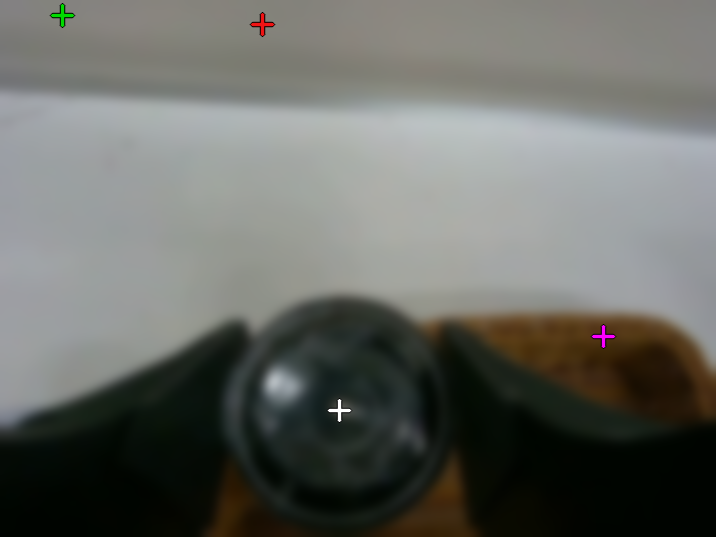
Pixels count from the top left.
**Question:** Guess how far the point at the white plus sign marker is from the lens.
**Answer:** 4.5 inches.

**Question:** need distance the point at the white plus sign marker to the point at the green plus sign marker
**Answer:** 16.6 inches.

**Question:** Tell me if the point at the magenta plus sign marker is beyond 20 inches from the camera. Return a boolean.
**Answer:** False

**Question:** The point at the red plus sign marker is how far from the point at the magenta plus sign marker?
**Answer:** 13.4 inches.

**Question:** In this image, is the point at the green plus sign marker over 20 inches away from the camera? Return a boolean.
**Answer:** False

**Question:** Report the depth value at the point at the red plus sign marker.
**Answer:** 14.8 inches.

